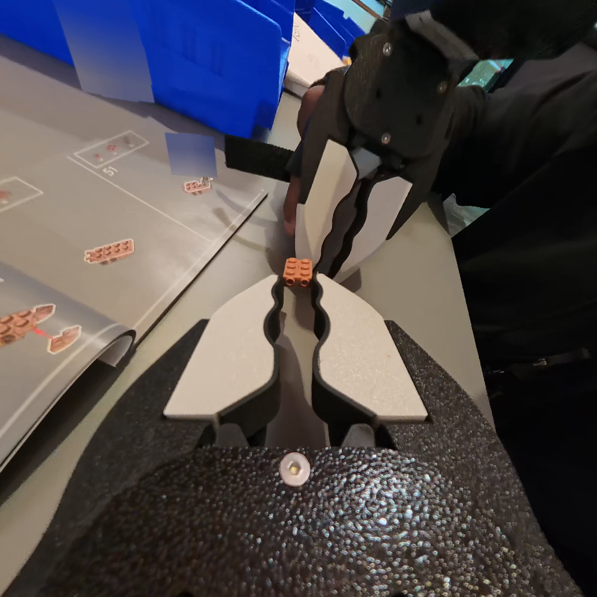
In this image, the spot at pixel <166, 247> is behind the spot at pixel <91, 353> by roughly 0.071 m.
